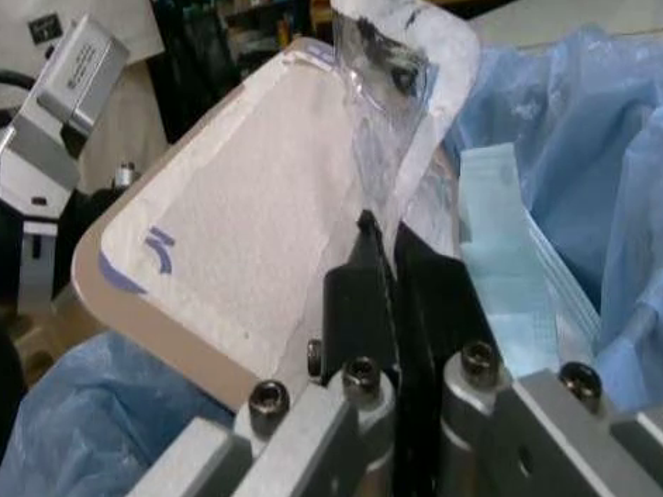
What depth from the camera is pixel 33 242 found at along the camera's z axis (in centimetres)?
18.9

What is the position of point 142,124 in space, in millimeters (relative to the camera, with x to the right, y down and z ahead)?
(-383, -189, 927)

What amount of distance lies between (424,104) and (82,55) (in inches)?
6.74

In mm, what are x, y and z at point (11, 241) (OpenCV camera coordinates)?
(-133, -2, 190)

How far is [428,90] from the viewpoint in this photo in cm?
13.2

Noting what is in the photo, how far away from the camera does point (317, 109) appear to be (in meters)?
0.205

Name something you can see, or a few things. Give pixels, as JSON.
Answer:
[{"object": "flat white plastic pouch", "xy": [249, 244]}]

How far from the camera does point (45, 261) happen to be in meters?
0.194

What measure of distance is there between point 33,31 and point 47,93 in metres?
0.780

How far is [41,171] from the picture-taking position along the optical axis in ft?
0.647

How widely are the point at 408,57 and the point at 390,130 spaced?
0.018 m

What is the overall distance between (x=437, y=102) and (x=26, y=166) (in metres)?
0.173

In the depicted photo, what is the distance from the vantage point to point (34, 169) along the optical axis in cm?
19.6

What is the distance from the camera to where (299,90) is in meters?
0.213

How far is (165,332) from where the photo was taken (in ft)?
0.508
